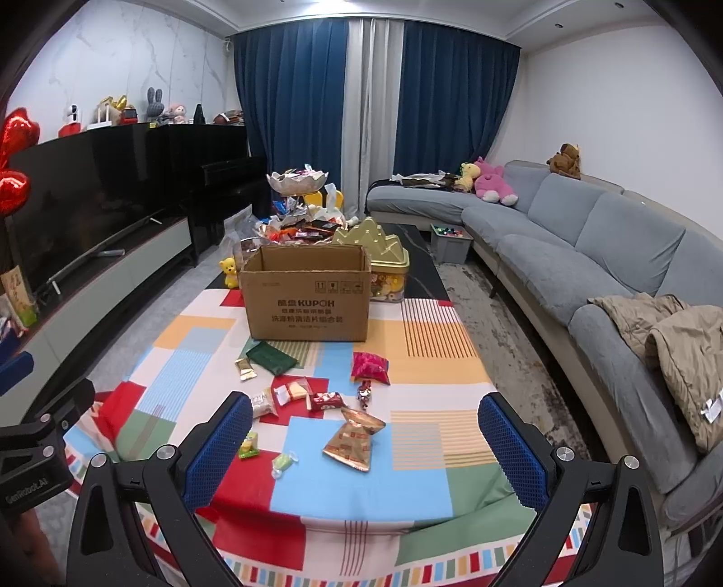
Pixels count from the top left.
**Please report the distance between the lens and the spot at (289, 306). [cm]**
about 49.2 cm

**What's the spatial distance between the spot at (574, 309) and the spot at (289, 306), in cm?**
about 92.2 cm

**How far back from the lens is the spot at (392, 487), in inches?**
about 12.0 in

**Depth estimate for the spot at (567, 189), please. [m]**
about 1.479 m

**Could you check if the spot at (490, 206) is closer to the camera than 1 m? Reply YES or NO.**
NO

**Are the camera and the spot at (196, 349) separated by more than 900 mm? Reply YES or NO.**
NO

